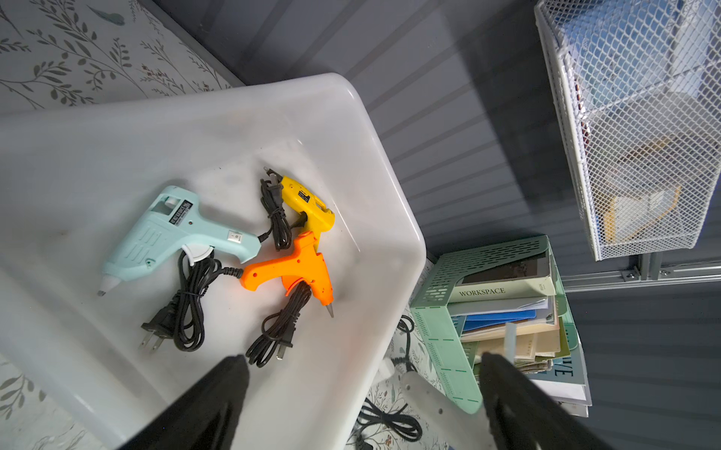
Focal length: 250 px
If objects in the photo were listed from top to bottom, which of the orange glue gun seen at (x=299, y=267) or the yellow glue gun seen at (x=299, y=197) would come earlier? The yellow glue gun
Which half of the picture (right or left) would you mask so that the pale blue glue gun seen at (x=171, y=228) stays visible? Right
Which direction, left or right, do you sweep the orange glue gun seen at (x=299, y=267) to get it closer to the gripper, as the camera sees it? Right
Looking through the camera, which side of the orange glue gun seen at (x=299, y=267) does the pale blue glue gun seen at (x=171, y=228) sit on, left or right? Left
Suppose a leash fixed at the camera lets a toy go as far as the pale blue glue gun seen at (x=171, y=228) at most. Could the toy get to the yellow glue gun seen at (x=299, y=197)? No
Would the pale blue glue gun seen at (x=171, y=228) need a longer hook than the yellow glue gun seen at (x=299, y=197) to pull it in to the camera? No
